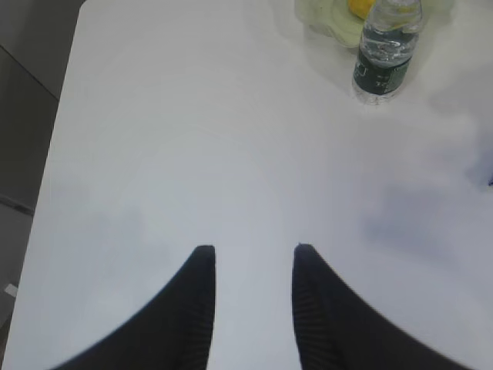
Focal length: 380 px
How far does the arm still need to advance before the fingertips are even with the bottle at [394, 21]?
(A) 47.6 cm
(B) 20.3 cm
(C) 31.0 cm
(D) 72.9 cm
(C)

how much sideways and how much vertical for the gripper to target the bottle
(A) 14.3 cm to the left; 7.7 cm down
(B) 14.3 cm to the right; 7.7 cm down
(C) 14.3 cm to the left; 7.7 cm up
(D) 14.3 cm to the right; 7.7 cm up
(D)

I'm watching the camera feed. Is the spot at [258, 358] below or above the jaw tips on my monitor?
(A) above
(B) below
(B)

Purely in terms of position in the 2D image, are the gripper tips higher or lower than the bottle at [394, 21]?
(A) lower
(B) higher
(A)

